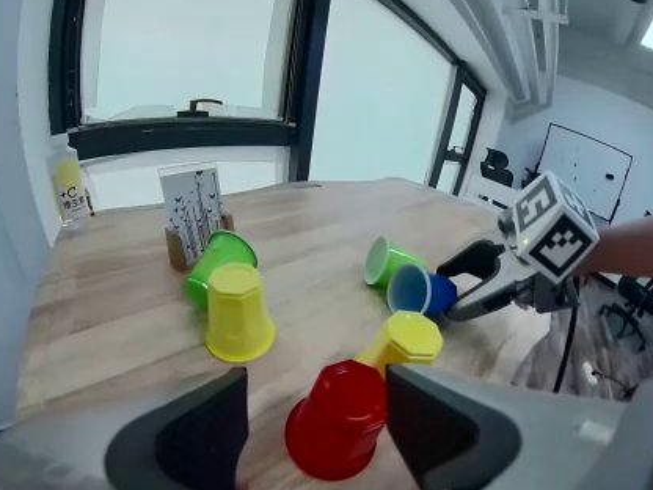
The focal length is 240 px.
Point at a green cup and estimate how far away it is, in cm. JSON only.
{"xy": [226, 248], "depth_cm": 27.4}
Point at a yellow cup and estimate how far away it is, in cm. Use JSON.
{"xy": [239, 324], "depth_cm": 20.0}
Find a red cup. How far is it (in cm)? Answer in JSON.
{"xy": [330, 432], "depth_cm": 11.5}
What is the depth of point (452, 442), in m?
0.047
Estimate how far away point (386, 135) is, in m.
1.435
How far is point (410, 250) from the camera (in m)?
0.457
